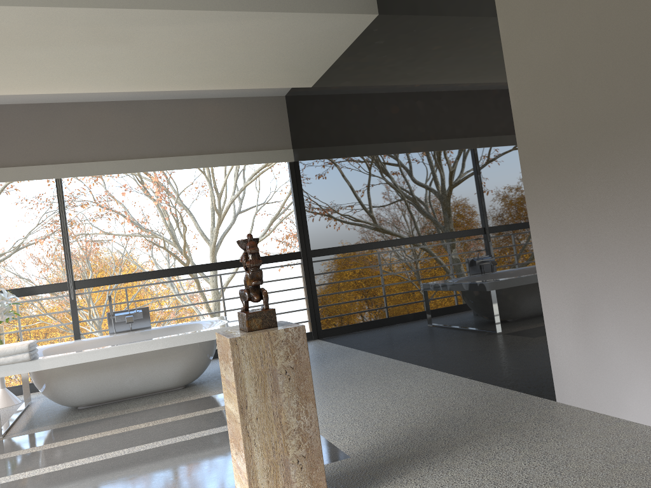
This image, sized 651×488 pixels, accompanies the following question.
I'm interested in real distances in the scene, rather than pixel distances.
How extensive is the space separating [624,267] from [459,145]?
138 centimetres

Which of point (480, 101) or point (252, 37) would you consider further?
point (252, 37)

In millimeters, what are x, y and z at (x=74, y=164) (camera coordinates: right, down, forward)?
(-2683, -786, 6031)

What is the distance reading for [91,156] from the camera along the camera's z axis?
6.11 metres

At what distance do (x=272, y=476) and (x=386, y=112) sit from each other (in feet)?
10.3

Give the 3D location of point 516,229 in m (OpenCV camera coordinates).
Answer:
(1.08, -0.05, 3.19)

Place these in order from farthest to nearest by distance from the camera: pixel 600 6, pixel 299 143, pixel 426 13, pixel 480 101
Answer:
pixel 299 143 > pixel 426 13 > pixel 480 101 > pixel 600 6

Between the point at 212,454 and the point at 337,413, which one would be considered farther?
the point at 337,413

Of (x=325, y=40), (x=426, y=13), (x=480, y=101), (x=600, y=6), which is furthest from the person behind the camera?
(x=325, y=40)

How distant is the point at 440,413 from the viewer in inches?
123

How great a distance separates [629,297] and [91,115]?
556cm

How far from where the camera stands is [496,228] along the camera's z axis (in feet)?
11.0

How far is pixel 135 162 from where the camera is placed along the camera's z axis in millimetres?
6247

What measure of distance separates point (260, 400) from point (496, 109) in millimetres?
2158

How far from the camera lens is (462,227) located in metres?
3.69

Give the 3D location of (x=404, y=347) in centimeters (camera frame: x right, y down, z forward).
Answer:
(66, 91, 467)

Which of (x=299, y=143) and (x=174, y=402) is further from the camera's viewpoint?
(x=299, y=143)

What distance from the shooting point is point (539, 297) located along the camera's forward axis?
308 cm

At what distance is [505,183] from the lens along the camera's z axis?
127 inches

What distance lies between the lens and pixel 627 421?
2.60 m

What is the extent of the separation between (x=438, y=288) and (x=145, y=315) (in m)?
3.10

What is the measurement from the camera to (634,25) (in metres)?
2.35

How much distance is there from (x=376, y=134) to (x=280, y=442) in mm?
3164
